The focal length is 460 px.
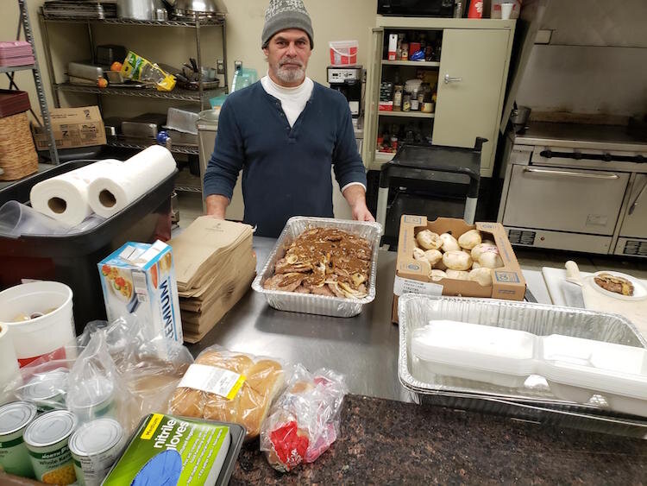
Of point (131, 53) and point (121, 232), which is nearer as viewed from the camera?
point (121, 232)

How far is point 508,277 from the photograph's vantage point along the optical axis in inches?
43.8

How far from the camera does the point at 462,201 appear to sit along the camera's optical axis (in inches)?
108

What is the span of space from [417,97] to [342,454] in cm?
321

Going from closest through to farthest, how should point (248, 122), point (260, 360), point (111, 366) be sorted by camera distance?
point (111, 366)
point (260, 360)
point (248, 122)

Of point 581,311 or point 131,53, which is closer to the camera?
point 581,311

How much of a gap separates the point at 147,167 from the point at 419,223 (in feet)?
2.54

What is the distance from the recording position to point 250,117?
1.93 metres

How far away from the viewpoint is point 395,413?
87cm

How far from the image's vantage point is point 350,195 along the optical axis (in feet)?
6.47

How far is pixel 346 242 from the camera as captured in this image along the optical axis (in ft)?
4.58

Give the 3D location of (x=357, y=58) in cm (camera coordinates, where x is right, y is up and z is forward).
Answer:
(28, 150, 372)

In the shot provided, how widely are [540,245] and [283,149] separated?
94.3 inches

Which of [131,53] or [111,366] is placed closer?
[111,366]

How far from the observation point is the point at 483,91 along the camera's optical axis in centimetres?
326

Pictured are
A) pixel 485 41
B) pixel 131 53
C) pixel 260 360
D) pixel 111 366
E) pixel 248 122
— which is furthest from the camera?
pixel 131 53

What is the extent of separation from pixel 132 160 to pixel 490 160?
295 cm

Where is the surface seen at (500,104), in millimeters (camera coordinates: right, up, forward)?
(1265, 991, 3268)

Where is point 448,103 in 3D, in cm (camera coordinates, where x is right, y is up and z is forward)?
(91, 102, 333)

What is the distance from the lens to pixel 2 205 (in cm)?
101

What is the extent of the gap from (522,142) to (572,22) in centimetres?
115

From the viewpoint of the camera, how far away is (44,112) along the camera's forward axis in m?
3.01

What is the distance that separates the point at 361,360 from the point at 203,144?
9.48 feet
